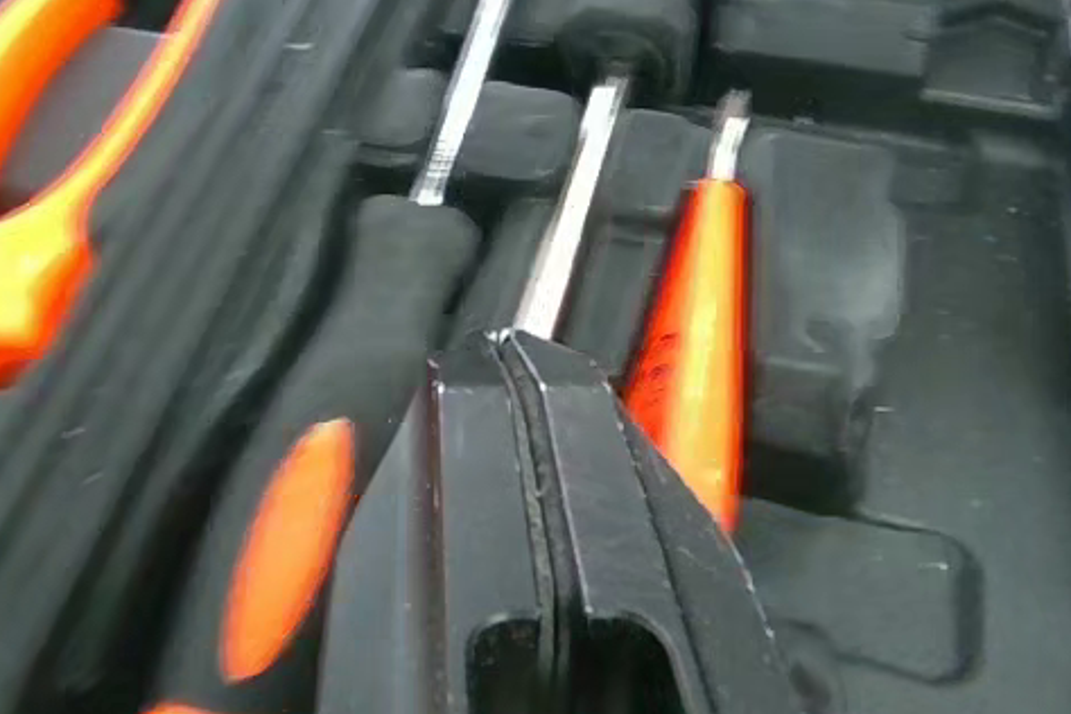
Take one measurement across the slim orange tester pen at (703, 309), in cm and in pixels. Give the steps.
True size ≈ 1.3 cm
Opposite edges: (648, 307), (748, 312)
Size in pixels = √((748 − 648)² + (312 − 307)²) = 100 px
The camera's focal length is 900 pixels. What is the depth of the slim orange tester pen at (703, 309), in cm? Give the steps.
Distance = focal length × true size ÷ size in pixels = 900 × 1.3 ÷ 100 = 11.7 cm
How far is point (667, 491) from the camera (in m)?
0.068
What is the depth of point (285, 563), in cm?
9.8
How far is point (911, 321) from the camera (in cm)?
12.7
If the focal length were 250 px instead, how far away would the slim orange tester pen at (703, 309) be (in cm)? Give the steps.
Distance = focal length × true size ÷ size in pixels = 250 × 1.3 ÷ 100 = 3.2 cm
